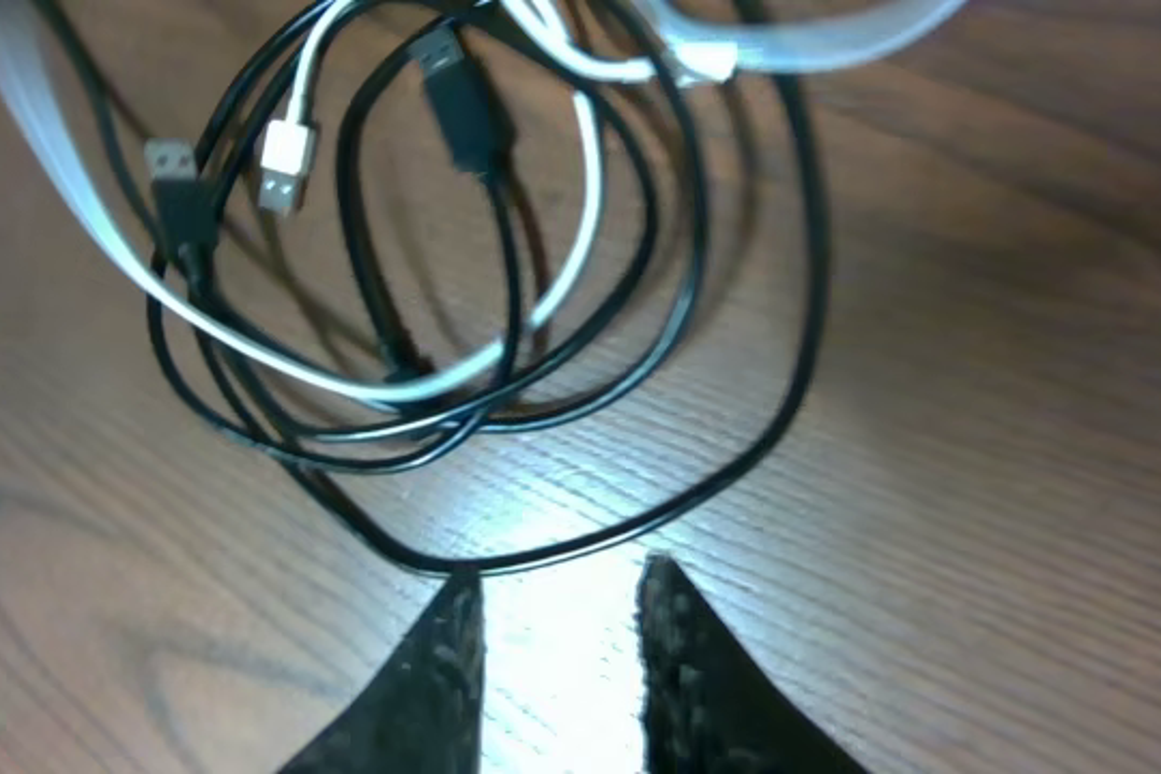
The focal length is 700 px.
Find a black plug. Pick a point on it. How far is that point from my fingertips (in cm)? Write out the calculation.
Where the fingertips would meet: pixel (549, 640), depth ≈ 9.5 cm
Black plug: pixel (478, 132), depth ≈ 18.6 cm
Ahead = object depth - fingertip depth = 18.6 - 9.5 = 9.1 cm
Right of the fingertips ≈ -1.9 cm
Down from the fingertips ≈ -10.2 cm
Straight-line distance = sqrt(ahead^2 + right^2 + down^2) = sqrt(9.1^2 + (-1.9)^2 + (-10.2)^2) = 13.8 cm
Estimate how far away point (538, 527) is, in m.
0.192
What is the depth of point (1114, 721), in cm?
14.7
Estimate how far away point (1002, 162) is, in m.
0.148
